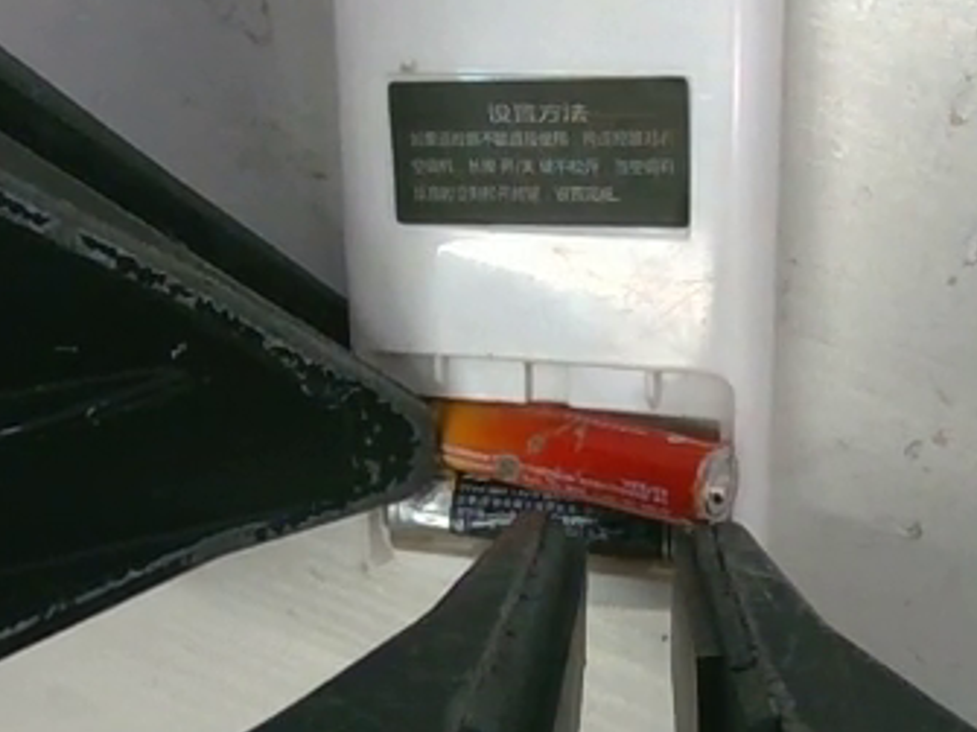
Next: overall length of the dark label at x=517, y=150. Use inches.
1.4 inches.

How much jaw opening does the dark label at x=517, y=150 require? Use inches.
0.7 inches.

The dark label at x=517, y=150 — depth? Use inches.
5.9 inches.

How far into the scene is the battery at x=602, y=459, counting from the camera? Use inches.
6.0 inches.

